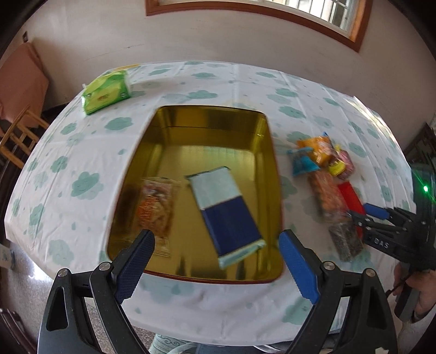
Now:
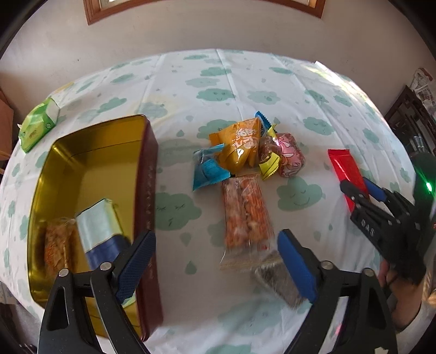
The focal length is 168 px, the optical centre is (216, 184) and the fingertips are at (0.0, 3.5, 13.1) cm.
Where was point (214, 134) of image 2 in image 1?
[299, 141]
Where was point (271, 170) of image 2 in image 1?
[338, 171]
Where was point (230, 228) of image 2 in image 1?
[325, 199]
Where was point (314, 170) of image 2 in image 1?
[356, 178]
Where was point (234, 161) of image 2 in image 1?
[317, 161]
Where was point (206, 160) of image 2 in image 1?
[304, 156]
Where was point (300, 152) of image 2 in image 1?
[353, 164]
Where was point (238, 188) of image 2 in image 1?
[323, 177]
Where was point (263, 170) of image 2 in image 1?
[332, 171]
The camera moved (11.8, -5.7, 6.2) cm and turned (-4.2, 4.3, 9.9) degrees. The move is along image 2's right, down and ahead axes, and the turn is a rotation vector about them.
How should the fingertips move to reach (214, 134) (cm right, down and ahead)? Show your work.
Match in image 1: (299, 141)
Lens distortion: too large to triangulate
Depth ~ 21.1 cm
Right of the camera ~ -0.3 cm
Down from the camera ~ -6.6 cm
Offset = (right, down, depth) - fingertips = (-0.3, -6.6, 21.1) - (0.0, 3.5, 13.1) = (-0.3, -10.1, 8.0) cm
If I closed now, would that point be between the fingertips? no
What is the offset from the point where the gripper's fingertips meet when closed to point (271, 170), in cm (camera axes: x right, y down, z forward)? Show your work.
Match in image 1: (338, 171)
Lens distortion: too large to triangulate
Depth ~ 17.7 cm
Right of the camera ~ 6.0 cm
Down from the camera ~ -1.6 cm
Offset = (right, down, depth) - fingertips = (6.0, -1.6, 17.7) - (0.0, 3.5, 13.1) = (6.0, -5.1, 4.6) cm
If I closed now, would that point be between the fingertips? no
